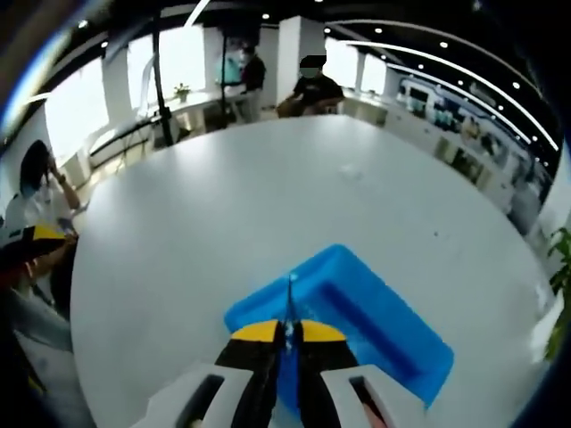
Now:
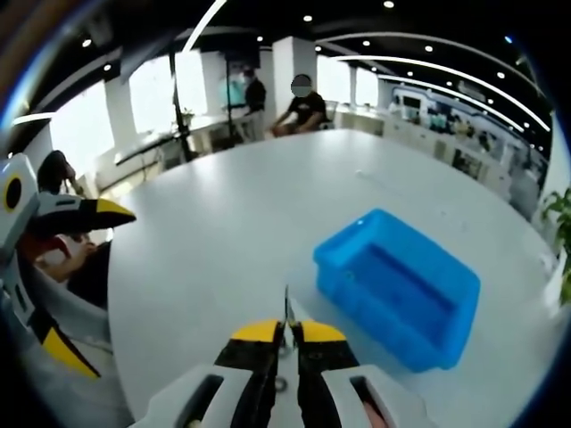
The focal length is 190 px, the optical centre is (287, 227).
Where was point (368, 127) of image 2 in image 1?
[369, 116]
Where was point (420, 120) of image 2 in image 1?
[425, 114]
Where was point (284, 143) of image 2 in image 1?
[267, 128]
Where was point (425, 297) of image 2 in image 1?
[382, 357]
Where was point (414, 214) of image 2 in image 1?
[399, 234]
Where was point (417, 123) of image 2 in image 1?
[422, 116]
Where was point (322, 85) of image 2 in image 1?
[328, 67]
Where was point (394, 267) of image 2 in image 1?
[352, 315]
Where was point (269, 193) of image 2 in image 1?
[228, 195]
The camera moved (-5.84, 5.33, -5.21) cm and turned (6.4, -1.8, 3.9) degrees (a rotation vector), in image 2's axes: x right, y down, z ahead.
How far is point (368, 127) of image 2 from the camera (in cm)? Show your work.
In image 1: (369, 116)
Lens distortion: too large to triangulate
Depth by eye ≈ 287.3 cm
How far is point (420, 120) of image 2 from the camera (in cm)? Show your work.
In image 1: (425, 114)
Lens distortion: too large to triangulate
Depth by eye ≈ 330.4 cm
